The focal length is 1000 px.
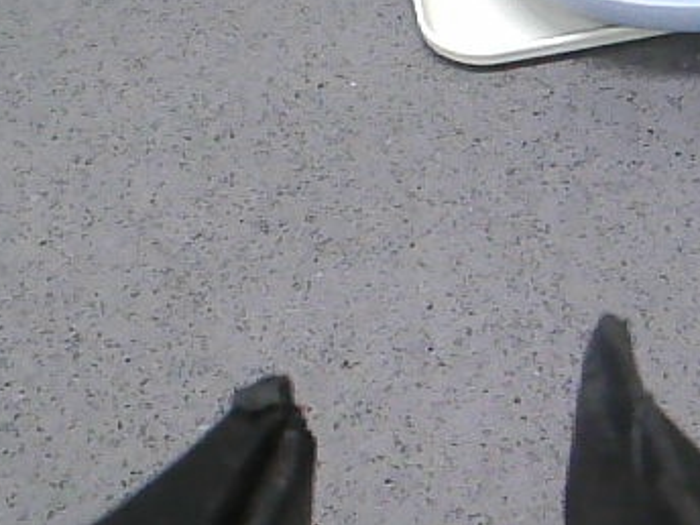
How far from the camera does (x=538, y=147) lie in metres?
0.44

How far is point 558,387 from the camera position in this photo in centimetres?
36.7

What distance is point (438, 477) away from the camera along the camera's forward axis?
0.35 m

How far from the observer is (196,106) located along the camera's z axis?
19.48 inches

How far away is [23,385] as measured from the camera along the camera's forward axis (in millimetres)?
409

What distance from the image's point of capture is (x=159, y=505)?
0.09m

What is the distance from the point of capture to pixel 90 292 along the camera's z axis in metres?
0.43

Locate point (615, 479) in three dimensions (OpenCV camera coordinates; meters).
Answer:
(0.028, 0.023, 0.105)

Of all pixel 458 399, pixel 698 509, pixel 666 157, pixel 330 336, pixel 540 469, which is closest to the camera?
pixel 698 509

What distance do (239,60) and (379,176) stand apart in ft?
0.37

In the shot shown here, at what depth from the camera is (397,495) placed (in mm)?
353

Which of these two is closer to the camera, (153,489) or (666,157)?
(153,489)

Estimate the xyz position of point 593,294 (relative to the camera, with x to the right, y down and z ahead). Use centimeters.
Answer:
(9.7, 1.3, 39.0)

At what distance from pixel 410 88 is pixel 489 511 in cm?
21.8

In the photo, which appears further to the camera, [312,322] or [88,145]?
[88,145]

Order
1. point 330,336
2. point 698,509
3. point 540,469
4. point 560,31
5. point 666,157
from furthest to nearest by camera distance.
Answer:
point 560,31, point 666,157, point 330,336, point 540,469, point 698,509

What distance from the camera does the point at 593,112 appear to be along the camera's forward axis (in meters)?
0.45

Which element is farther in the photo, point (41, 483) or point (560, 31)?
point (560, 31)

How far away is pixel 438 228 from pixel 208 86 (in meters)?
0.15

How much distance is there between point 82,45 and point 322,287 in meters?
0.22

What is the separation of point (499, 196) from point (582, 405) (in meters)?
0.31

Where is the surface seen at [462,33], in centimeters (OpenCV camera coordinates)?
(5.6, -11.5, 49.2)

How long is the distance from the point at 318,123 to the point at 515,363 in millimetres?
163
